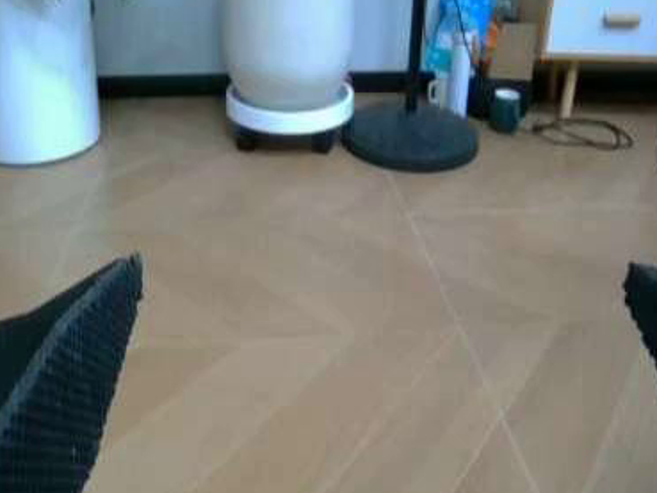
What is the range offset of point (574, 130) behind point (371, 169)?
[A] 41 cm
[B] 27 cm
B
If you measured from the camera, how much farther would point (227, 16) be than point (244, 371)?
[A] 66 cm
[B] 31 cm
A
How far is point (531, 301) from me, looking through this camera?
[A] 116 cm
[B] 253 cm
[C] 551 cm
A
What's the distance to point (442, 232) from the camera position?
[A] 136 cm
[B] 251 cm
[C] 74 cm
A
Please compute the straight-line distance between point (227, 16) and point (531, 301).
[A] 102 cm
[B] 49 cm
A
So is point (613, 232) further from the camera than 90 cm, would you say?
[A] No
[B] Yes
B
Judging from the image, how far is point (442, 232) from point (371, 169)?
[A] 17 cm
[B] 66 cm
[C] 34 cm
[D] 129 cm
C
